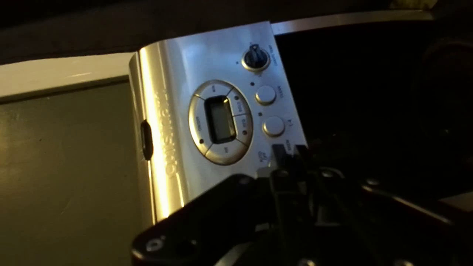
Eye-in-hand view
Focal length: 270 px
- What is the 3D position of the black knob relative to the camera, given as x, y, z in millimeters with axes x right, y down, z forward?
= (13, -57, 204)
- How is the small display positioned relative to the camera? Give its x, y, z in millimeters, where the axes are x right, y down, z forward.
= (-14, -12, 196)
